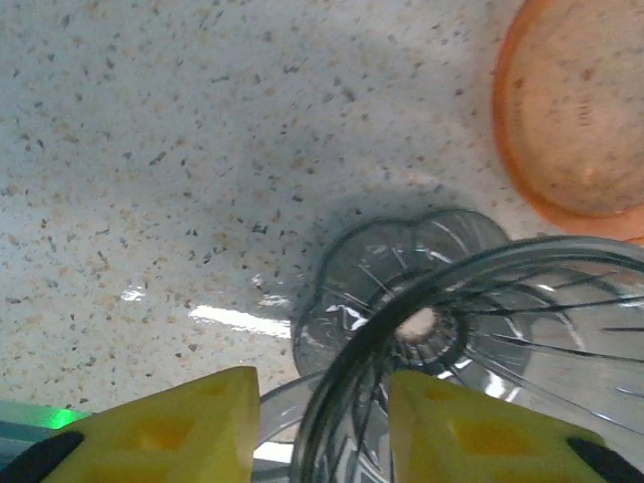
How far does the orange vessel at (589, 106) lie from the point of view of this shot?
The orange vessel at (589, 106) sits about 16.0 cm away.
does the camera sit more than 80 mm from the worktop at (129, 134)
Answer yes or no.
Yes
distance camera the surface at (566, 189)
That's 16.7 cm.
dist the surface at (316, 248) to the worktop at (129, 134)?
Roughly 7.6 cm in a straight line.
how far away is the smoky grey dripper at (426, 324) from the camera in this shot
17.2 cm.
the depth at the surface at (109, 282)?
The camera is 15.6 cm from the surface at (109, 282).
